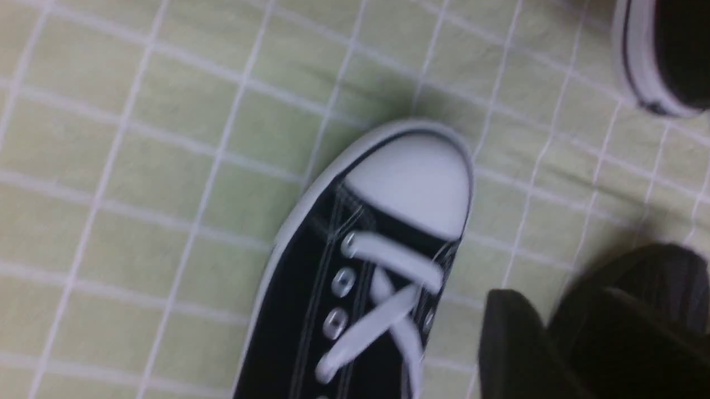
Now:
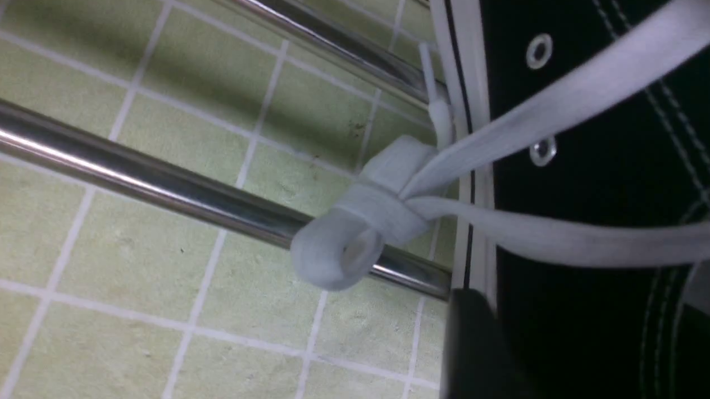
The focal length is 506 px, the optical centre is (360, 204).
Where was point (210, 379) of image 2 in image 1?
[447, 52]
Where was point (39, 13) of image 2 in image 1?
out of view
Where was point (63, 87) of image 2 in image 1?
out of view
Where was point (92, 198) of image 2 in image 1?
out of view
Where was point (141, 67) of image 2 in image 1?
out of view
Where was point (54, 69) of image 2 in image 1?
out of view
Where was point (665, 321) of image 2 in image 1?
on the gripper
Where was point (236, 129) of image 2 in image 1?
out of view
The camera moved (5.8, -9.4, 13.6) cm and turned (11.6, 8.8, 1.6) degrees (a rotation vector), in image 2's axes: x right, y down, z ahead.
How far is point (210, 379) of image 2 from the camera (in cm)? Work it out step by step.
Same point in image 1: (447, 52)
Lens distortion: small
Without the rotation = (447, 52) rotated by (-11.6, -8.8, -1.6) degrees = (364, 159)
Disparity in y = 159 - 379 = -220 px
Pixels from centre = 159 - 204 = -45 px
Depth = (focal length × move down - pixels from centre × move ahead) / disparity = (506 × (-9.4) - (-45) × 13.6) / (-220) = (-4756.4 - (-612)) / (-220) = -4144.4 / (-220) = 18.8 cm
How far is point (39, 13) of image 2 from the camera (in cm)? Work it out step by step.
Same point in image 1: out of view, so can't triangulate
Depth by eye ≈ 18.1 cm
